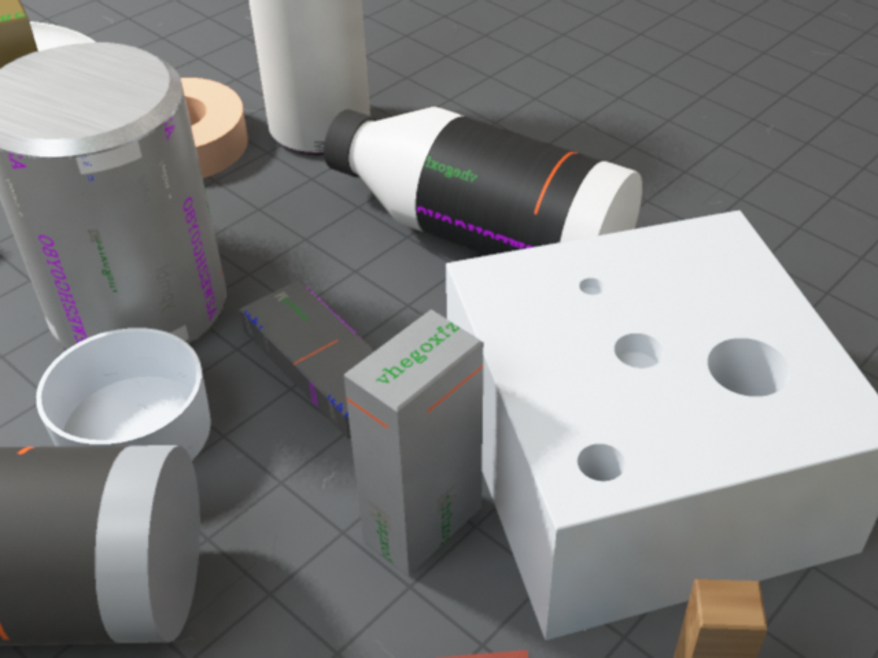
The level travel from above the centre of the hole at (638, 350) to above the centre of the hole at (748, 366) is 37 mm.
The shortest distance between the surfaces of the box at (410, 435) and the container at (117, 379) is 76 mm.
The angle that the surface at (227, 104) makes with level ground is 0 degrees.
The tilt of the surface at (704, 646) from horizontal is 90 degrees.
